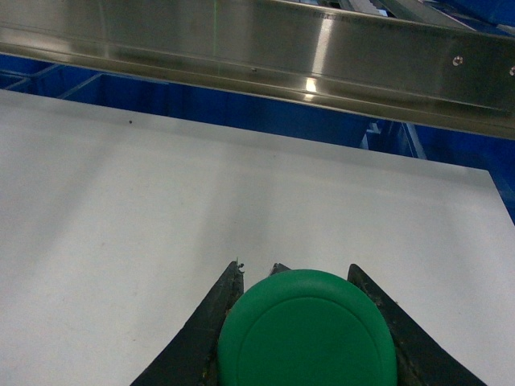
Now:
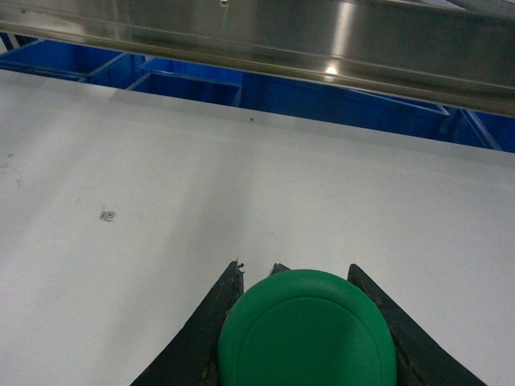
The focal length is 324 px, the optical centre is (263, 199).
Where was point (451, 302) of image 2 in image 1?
[414, 303]
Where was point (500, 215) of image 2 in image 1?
[470, 216]
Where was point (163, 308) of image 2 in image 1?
[121, 307]
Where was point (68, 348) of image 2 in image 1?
[21, 348]
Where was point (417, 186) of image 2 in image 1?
[389, 186]
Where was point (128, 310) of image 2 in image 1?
[85, 309]
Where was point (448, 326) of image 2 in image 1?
hidden
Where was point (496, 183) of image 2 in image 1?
[470, 184]
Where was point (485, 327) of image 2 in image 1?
[446, 327]
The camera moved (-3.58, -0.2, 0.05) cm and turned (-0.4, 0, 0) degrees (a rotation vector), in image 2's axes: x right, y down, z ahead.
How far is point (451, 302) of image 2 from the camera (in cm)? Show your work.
In image 1: (414, 303)
Lens distortion: small
Without the rotation = (414, 303) rotated by (0.4, 0, 0) degrees = (414, 301)
Disparity in x = 414 - 451 = -37 px
Pixels from centre = 414 - 263 = 151 px
Depth = (focal length * move right - pixels from centre * move ahead) / disparity = (324 * (-3.58) - 151 * 0.05) / (-37) = (-1159.92 - 7.55) / (-37) = -1167.47 / (-37) = 31.6 cm
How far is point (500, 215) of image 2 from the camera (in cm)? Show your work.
In image 1: (470, 216)
Lens distortion: small
Without the rotation = (470, 216) rotated by (0.4, 0, 0) degrees = (470, 214)
Disparity in x = 470 - 500 = -30 px
Pixels from centre = 470 - 263 = 207 px
Depth = (focal length * move right - pixels from centre * move ahead) / disparity = (324 * (-3.58) - 207 * 0.05) / (-30) = (-1159.92 - 10.35) / (-30) = -1170.27 / (-30) = 39.0 cm
